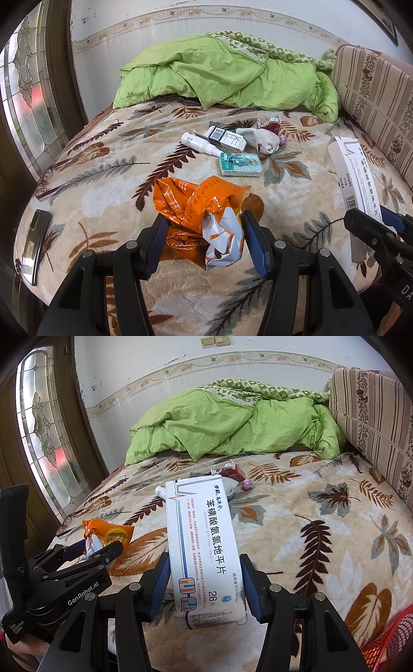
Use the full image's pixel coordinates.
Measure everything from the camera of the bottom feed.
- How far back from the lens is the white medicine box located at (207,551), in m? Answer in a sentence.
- In this image, the depth of the white medicine box located at (207,551) is roughly 0.11 metres.
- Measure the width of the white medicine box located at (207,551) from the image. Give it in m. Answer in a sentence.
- In reality, the white medicine box located at (207,551) is 0.05 metres wide.
